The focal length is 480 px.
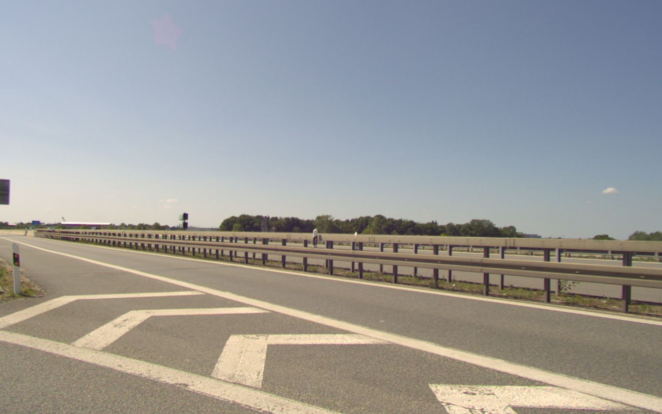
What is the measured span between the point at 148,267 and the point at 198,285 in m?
6.01

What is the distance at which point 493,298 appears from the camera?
30.5 ft

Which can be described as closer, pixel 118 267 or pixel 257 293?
pixel 257 293

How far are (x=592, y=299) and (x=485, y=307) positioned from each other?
3.10 meters

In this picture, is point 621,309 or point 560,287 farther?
point 560,287

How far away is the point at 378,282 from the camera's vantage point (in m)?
12.7

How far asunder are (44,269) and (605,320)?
50.7 feet

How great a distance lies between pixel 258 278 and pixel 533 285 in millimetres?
7307

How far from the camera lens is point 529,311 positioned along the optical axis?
7897 mm

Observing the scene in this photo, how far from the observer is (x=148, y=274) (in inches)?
522

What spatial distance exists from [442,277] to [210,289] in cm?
684

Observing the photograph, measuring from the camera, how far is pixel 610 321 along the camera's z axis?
288 inches

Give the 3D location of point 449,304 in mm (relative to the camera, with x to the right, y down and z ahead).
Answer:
(2058, 1669, 8563)

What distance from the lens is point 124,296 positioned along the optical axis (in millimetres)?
9328

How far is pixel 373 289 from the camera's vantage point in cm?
1062

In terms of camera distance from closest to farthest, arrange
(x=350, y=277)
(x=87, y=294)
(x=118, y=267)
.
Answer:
(x=87, y=294) → (x=350, y=277) → (x=118, y=267)

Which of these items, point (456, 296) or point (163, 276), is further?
point (163, 276)

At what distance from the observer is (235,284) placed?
1127 cm

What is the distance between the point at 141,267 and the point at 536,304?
12.3 m

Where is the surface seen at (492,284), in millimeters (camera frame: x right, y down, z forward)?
(4166, 1950, 12777)

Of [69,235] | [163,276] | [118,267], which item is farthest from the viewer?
[69,235]

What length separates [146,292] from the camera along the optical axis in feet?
32.1

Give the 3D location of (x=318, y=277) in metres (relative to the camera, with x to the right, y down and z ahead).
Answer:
(-0.36, 1.88, 13.02)
